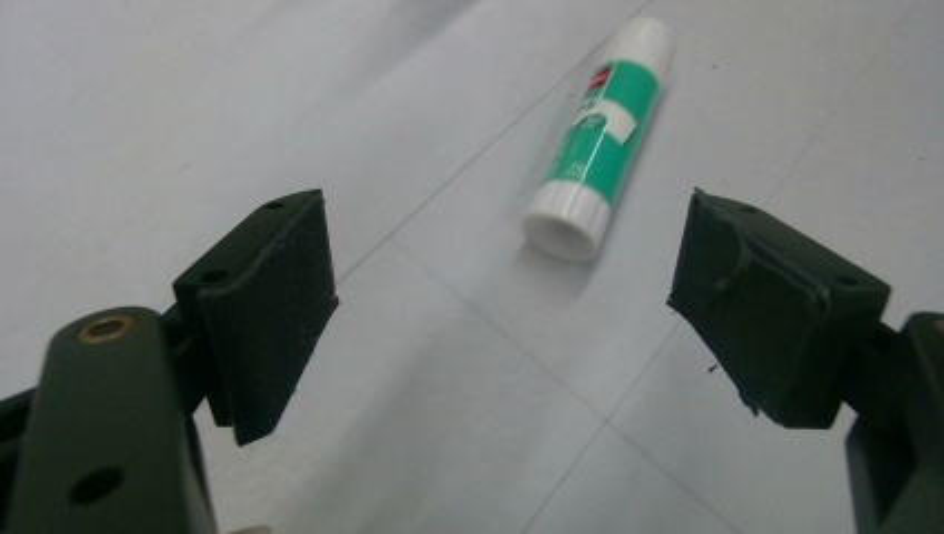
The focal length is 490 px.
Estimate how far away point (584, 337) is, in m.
0.15
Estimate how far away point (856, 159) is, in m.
0.18
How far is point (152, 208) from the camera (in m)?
0.17
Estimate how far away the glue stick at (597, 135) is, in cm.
16.3
